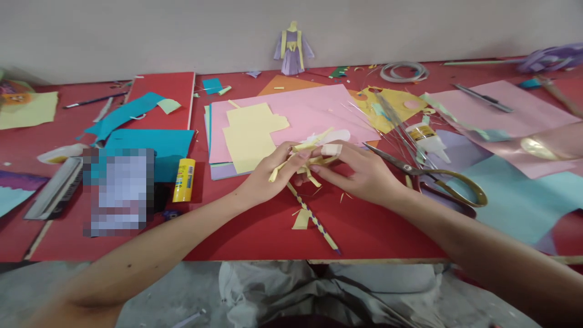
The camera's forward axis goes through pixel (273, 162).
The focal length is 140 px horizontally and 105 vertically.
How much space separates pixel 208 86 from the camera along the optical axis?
37.0cm

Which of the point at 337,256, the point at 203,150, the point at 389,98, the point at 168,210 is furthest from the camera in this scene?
the point at 389,98

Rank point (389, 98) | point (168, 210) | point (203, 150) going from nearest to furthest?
point (168, 210)
point (203, 150)
point (389, 98)

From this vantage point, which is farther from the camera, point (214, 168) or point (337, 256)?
point (214, 168)

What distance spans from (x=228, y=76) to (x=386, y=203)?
0.50m

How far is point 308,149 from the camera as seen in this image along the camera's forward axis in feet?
0.62

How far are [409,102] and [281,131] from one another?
0.961ft

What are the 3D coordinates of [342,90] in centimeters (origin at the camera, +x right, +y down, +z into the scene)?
(16.3, -22.6, 33.8)

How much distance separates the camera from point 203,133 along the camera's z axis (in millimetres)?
308

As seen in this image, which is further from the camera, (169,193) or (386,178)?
(169,193)

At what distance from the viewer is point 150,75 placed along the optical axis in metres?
0.37

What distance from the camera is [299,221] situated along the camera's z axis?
21.8 cm

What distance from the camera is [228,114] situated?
315mm

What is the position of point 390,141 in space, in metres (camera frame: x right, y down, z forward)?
(0.223, -0.054, 0.274)

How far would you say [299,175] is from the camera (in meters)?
0.21

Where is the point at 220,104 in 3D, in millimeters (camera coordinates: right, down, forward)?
(-123, -180, 333)

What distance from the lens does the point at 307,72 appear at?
0.38 metres

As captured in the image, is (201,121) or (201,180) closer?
(201,180)

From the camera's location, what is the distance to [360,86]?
0.34m

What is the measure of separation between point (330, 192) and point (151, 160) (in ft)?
1.03

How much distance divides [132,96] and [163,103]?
0.286 ft

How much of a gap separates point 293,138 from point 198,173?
0.20m

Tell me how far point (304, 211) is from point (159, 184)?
26.1 centimetres
